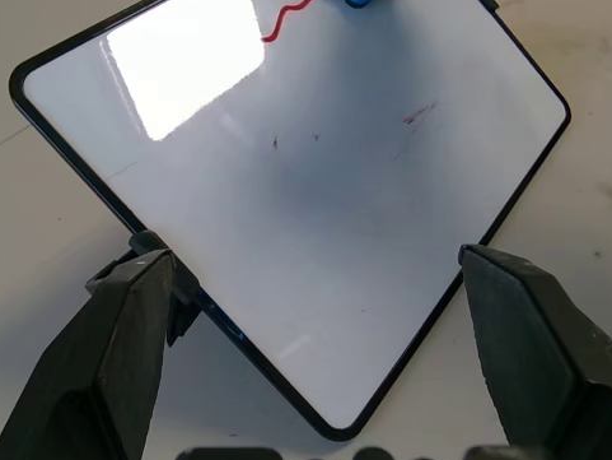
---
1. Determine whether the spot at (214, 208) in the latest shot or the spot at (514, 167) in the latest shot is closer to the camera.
The spot at (214, 208) in the latest shot.
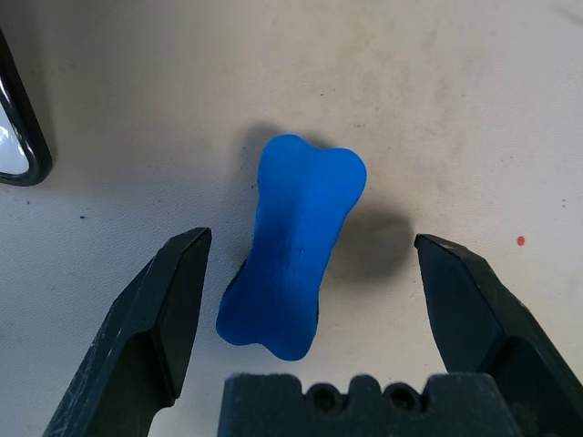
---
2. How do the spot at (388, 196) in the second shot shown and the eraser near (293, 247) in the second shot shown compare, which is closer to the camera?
The eraser near (293, 247) in the second shot shown.
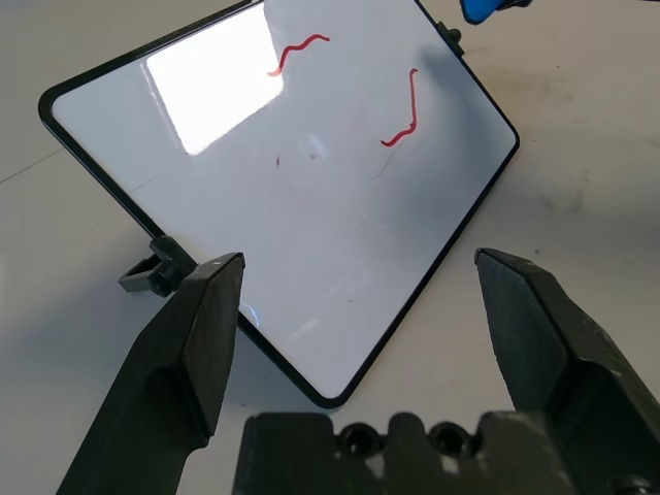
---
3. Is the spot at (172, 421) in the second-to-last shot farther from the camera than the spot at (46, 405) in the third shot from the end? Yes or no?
Yes.
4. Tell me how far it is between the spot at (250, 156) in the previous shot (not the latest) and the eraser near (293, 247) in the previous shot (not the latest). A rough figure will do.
42 mm.
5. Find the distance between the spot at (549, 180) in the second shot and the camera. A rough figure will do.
137 mm.
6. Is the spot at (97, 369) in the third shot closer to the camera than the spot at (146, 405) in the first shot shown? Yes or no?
No.
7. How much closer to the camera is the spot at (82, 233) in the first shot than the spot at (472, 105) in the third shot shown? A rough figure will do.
50 mm.
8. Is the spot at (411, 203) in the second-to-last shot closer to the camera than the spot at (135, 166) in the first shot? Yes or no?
Yes.
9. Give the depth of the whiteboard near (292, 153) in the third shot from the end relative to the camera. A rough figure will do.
244 mm.
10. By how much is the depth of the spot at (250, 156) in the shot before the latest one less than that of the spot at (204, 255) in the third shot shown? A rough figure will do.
59 mm.
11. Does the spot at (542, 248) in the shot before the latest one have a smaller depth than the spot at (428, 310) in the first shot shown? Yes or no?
Yes.
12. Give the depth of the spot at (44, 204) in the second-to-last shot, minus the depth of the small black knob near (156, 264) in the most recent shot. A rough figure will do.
-51 mm.
